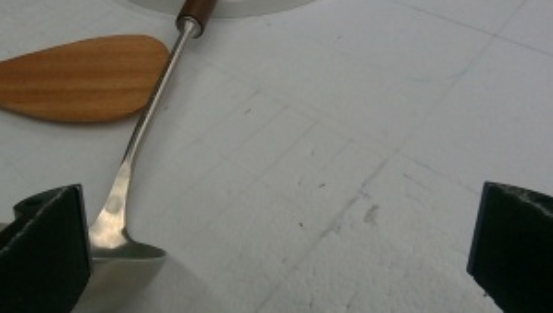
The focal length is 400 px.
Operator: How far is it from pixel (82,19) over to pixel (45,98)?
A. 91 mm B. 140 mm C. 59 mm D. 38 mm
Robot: A
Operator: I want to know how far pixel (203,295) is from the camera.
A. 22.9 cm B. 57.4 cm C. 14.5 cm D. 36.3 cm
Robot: C
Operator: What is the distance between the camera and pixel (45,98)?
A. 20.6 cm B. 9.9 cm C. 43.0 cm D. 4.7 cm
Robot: A
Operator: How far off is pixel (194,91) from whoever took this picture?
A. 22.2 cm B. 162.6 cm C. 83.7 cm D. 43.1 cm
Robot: A
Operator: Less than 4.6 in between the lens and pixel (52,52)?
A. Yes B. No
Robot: B
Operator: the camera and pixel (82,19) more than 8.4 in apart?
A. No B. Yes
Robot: B
